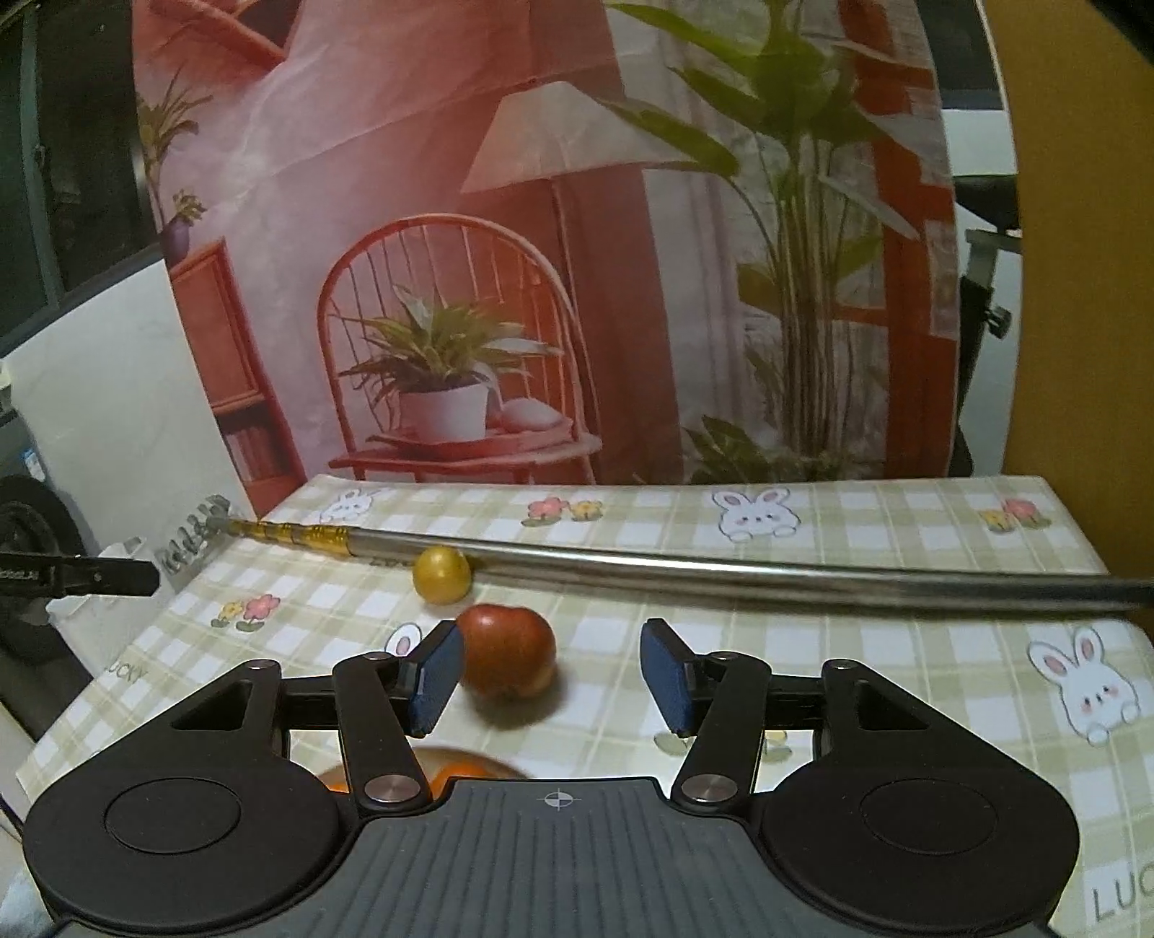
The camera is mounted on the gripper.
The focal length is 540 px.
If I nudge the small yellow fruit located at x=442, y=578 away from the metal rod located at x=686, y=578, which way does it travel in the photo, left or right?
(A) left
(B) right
(A)
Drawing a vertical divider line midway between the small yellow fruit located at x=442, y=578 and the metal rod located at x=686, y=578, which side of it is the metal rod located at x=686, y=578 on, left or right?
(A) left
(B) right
(B)
